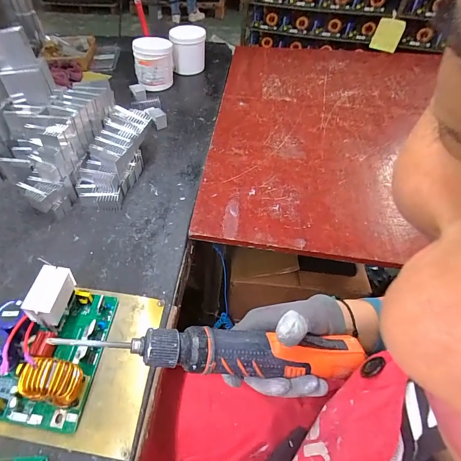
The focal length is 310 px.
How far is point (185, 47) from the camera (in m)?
0.810
